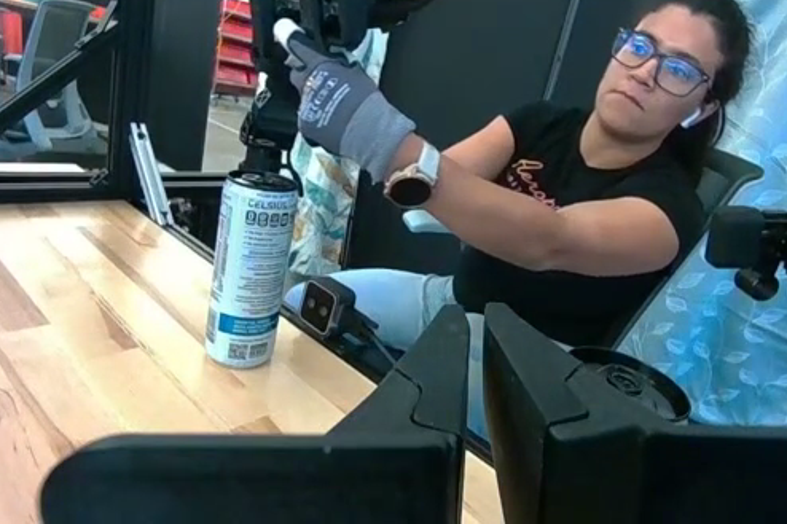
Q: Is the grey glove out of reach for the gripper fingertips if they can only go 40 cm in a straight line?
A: no
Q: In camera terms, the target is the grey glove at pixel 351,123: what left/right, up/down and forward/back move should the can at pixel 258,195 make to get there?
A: right: 6.8 cm, then up: 5.7 cm, then forward: 1.3 cm
